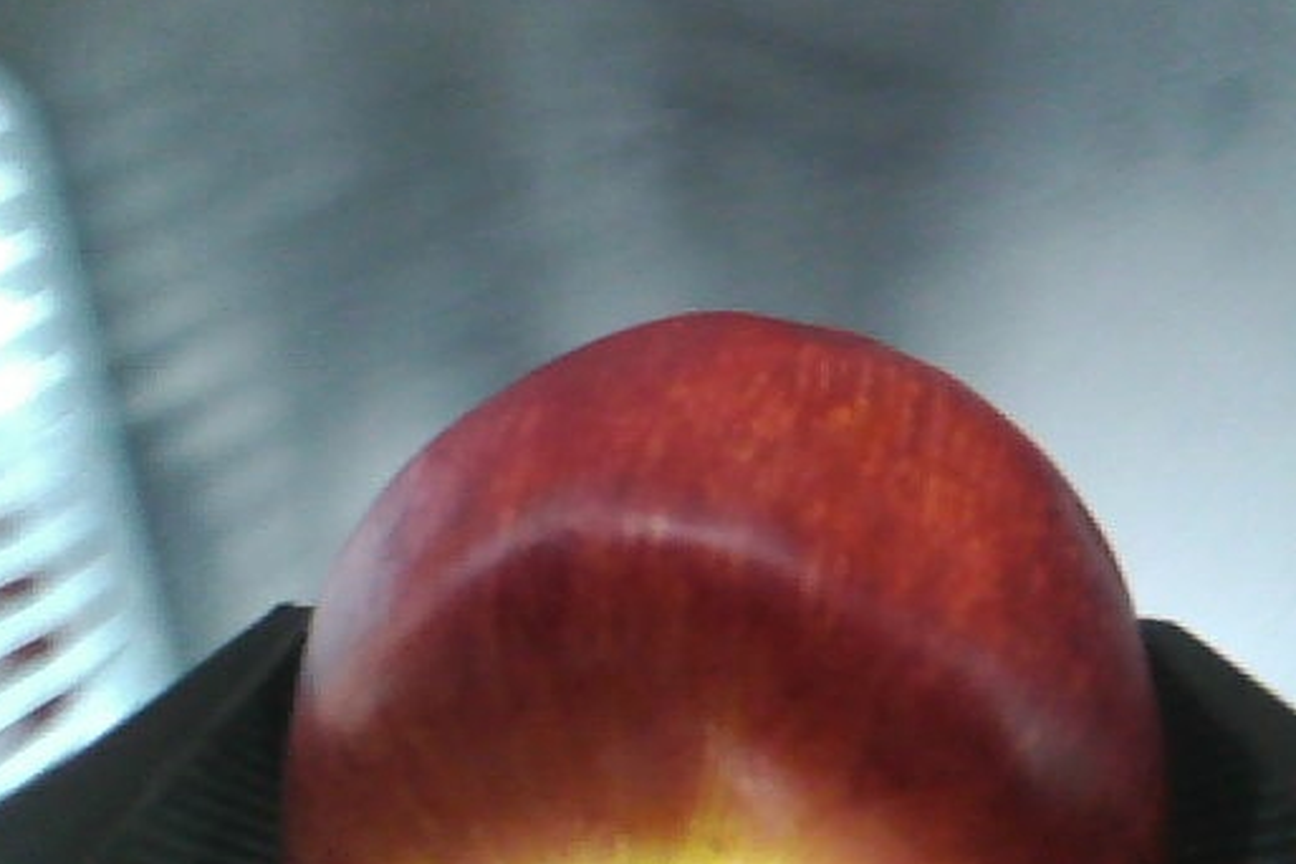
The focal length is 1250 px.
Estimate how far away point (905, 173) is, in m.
0.29
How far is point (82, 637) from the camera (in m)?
0.32
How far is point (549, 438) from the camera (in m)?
0.09
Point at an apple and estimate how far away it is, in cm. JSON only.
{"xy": [728, 716], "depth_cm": 7.9}
